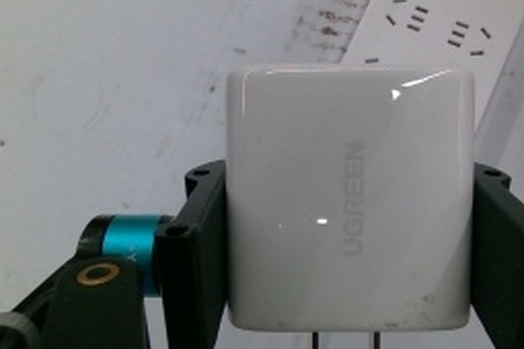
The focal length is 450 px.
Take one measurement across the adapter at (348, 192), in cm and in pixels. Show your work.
True size ≈ 5.0 cm
Opposite edges: (346, 330), (351, 67)
Size in the image = √((351 - 346)² + (330 - 67)²) = 263 px
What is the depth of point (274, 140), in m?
0.080
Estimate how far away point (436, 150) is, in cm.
7.8
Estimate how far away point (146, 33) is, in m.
0.306
